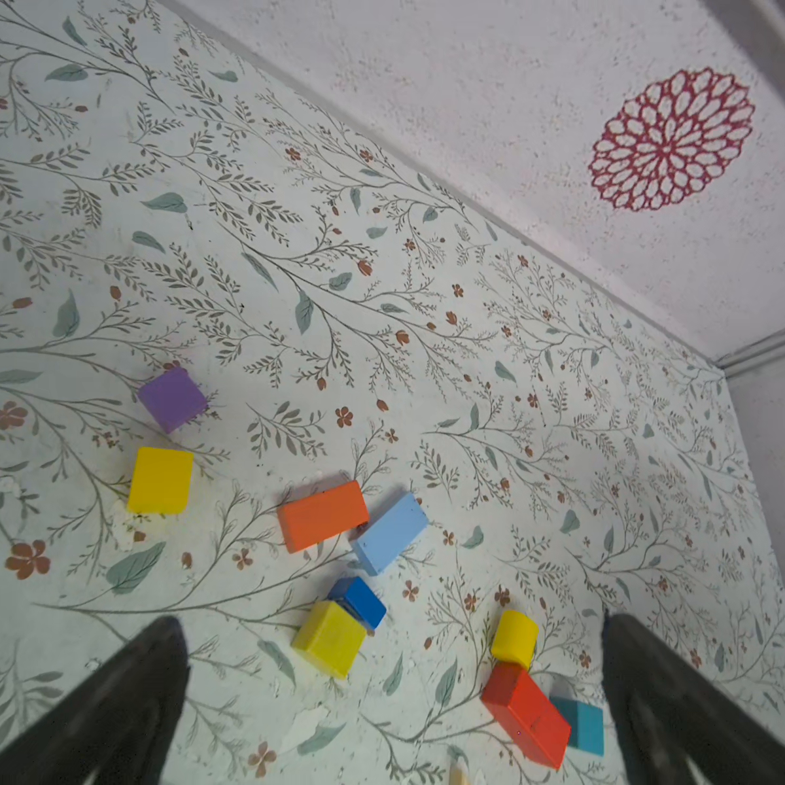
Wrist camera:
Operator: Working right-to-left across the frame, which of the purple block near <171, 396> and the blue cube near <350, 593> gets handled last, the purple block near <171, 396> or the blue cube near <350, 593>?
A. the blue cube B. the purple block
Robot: B
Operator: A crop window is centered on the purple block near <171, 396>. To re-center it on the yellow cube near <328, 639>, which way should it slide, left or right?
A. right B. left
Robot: A
